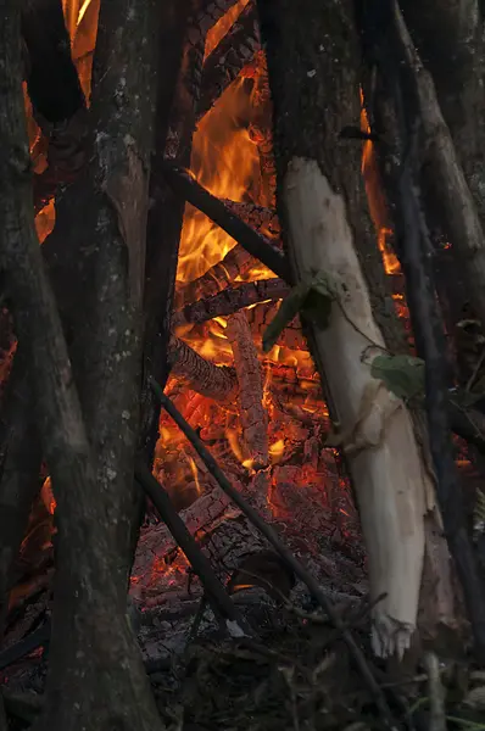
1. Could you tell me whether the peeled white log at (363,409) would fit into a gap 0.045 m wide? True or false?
False.
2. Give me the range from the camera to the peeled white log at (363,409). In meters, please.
Approximately 1.667 m.
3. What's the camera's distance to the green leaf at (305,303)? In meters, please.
Approximately 1.694 m.
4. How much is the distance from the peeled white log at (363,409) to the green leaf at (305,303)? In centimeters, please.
Approximately 19.7 cm.
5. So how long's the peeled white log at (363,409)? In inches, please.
Approximately 31.5 in.
